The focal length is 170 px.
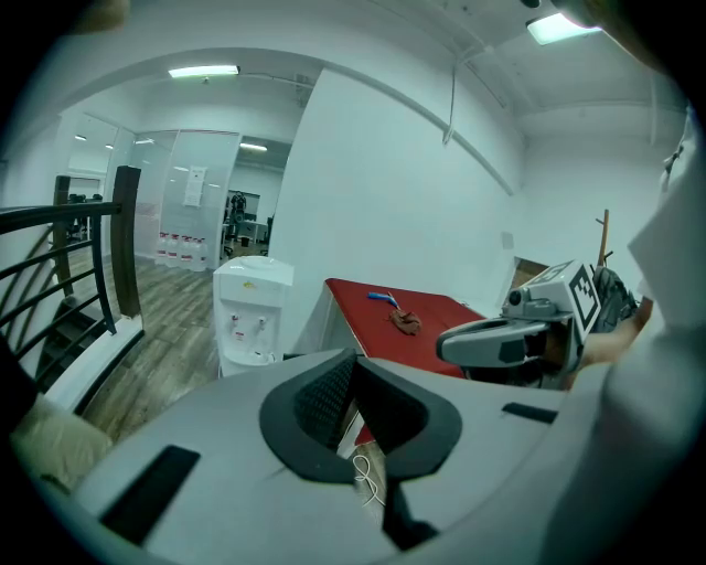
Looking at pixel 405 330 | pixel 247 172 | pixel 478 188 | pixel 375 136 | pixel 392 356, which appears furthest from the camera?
pixel 247 172

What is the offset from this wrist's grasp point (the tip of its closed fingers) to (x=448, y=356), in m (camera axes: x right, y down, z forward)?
(0.086, 0.024, 0.034)

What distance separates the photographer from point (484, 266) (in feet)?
5.069

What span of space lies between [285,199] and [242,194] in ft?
15.306

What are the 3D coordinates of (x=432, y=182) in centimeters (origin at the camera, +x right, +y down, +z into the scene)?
(61.3, -74.8, 110.7)

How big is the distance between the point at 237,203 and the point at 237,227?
2.356ft

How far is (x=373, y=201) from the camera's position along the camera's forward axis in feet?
3.391

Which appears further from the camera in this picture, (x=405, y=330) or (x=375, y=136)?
(x=375, y=136)

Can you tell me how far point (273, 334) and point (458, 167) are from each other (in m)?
1.791

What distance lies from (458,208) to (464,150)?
0.552 meters

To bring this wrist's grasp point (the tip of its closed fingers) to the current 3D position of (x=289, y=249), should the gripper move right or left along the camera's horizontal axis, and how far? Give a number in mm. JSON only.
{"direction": "left", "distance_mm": 400}

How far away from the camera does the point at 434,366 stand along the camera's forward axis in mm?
491

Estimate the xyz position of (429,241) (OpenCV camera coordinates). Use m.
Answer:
(0.608, -0.307, 1.243)

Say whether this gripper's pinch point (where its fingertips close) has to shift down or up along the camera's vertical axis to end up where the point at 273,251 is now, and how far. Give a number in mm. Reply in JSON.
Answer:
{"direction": "up", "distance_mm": 227}

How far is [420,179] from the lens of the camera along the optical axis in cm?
107.3

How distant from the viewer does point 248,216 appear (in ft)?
13.981

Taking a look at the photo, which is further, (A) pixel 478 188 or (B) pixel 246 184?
(B) pixel 246 184

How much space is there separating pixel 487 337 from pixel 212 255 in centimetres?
339.6

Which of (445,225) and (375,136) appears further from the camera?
(445,225)

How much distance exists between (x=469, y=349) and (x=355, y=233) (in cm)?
101.0

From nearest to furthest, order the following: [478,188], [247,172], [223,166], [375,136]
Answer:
[375,136]
[478,188]
[223,166]
[247,172]

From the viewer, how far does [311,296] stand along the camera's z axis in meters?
1.108

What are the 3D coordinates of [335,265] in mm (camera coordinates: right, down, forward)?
(-115, -94, 1093)

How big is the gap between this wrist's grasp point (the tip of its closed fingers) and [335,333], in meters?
1.164

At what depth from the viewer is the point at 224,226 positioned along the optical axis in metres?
2.742

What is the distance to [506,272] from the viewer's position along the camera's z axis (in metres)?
1.708

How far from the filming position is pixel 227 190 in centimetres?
217.0
